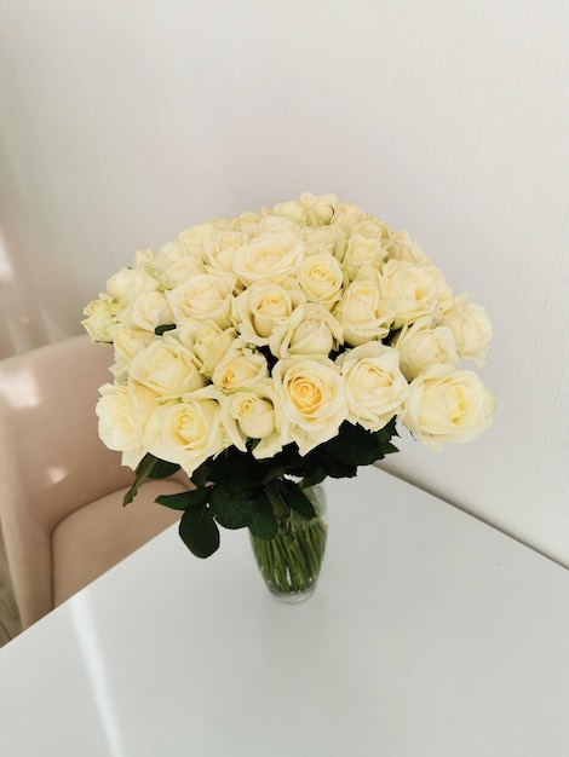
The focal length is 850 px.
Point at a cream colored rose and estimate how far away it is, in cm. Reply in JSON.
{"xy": [447, 406], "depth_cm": 74.9}
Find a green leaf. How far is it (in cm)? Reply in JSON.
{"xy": [149, 473], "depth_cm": 83.2}
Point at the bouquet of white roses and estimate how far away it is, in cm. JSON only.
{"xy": [283, 359], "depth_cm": 74.5}
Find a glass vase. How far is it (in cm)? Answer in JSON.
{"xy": [294, 552], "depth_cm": 99.7}
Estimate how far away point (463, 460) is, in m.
1.16
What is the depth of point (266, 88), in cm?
111.8
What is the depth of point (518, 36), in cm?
86.5
